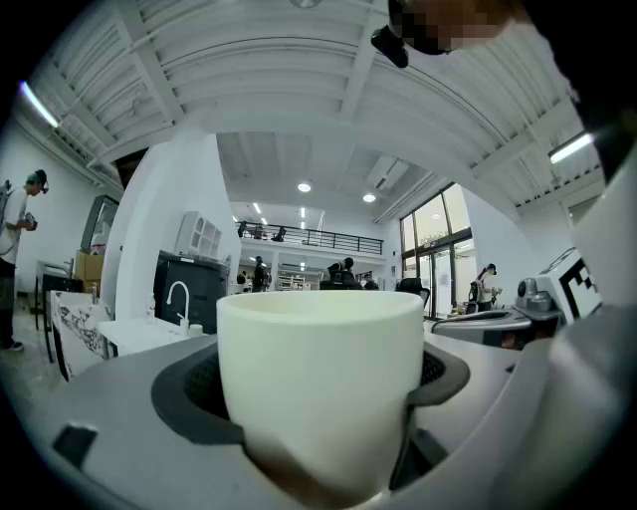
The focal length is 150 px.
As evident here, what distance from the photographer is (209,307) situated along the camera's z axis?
3.649 ft

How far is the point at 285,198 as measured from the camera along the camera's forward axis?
22.519ft

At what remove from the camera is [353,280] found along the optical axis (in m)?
1.682

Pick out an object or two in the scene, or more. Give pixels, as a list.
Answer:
- cup (319, 383)

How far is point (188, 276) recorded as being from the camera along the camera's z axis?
105.5 cm

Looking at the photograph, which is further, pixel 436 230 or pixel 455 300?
pixel 436 230

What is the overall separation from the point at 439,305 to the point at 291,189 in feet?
24.837

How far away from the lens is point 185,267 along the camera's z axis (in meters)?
1.055

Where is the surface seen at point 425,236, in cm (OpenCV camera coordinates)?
(385.8, -75.0, 487.9)

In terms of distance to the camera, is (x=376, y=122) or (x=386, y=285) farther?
(x=386, y=285)

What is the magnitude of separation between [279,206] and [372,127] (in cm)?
681.7

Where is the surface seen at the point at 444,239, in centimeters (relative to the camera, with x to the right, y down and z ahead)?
(389.7, -54.7, 395.4)

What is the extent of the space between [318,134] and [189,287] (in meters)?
1.848

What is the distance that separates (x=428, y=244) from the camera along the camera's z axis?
466.3 cm

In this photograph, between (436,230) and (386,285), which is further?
(386,285)

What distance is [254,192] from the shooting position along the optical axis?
658.6 cm

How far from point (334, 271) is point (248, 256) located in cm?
614.3

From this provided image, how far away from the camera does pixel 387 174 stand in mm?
4645
